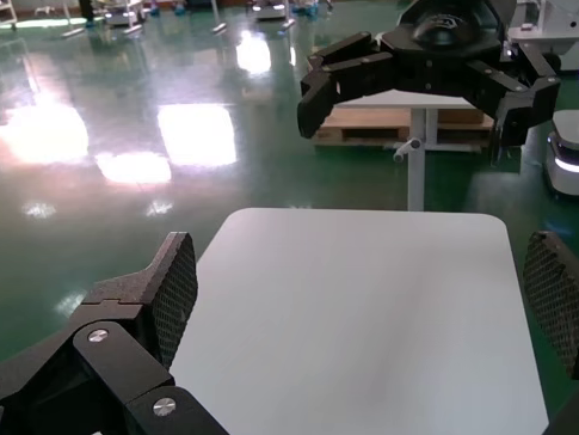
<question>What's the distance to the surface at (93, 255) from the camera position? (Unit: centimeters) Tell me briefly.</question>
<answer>The range from the camera to the surface at (93, 255) is 238.7cm.</answer>
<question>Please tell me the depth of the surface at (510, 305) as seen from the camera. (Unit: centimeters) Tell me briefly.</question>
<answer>From the lens, the surface at (510, 305) is about 74.8cm away.</answer>
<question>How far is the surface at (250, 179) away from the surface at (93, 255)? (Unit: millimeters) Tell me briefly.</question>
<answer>From the surface at (250, 179) to the surface at (93, 255) it is 912mm.</answer>
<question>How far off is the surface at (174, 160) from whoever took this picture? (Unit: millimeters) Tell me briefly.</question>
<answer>From the viewpoint of this photo, the surface at (174, 160) is 3067mm away.</answer>
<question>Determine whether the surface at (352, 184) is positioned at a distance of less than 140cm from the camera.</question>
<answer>No</answer>
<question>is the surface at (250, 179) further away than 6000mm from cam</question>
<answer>No</answer>
